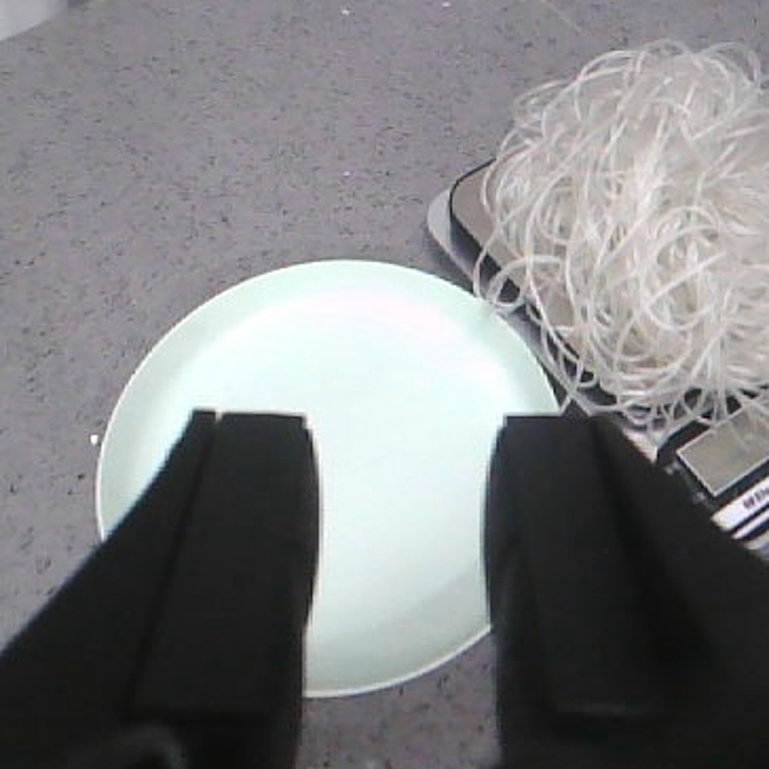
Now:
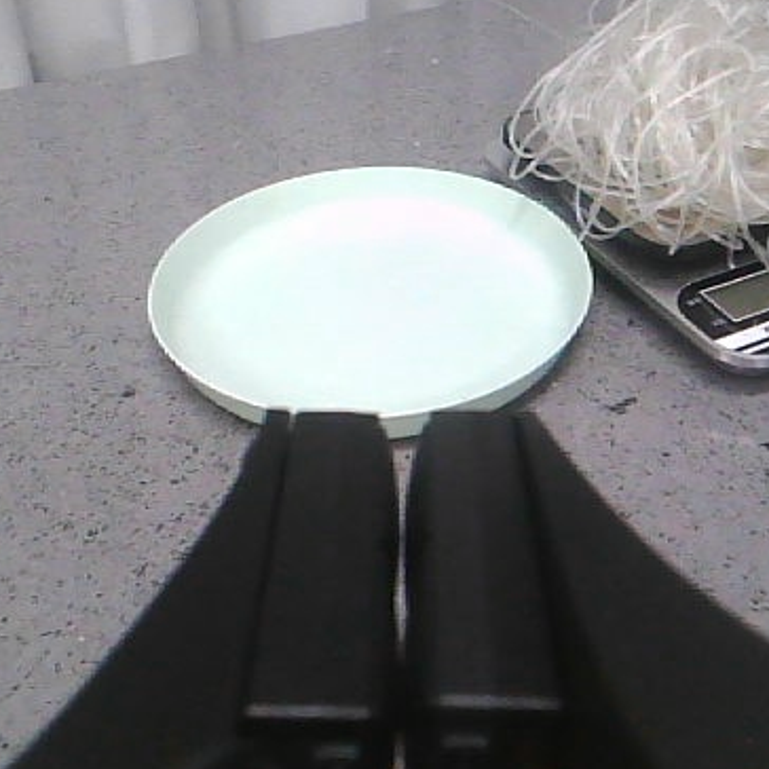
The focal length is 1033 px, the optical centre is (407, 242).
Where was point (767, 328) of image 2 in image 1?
[747, 503]
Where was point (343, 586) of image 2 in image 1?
on the gripper
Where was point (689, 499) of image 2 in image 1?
hidden
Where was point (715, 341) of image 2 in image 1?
hidden
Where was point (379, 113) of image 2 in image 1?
[295, 115]
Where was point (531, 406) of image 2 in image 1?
hidden
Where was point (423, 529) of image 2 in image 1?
on the gripper
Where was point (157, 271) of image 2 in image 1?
[103, 473]
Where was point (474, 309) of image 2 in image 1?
[445, 465]
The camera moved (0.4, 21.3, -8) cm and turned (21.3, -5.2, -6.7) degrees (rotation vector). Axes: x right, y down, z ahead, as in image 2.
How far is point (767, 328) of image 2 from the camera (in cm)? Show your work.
Match in image 1: (747, 503)
Lens distortion: small
With the camera's turn undone = (747, 503) rotated by (-21.3, 5.2, 6.7) degrees = (870, 1058)
Parallax in y = 1058 - 328 = 730 px
Pixels from centre = 1058 - 242 = 816 px
Depth = (focal length * move down - pixels from centre * move ahead) / parallax = (1033 * 21.3 - 816 * (-8)) / 730 = (22002.9 - (-6528)) / 730 = 28530.9 / 730 = 39.1 cm
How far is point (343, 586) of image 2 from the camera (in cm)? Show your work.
Match in image 1: it moves with the camera, so can't triangulate
Depth by eye ≈ 8.4 cm
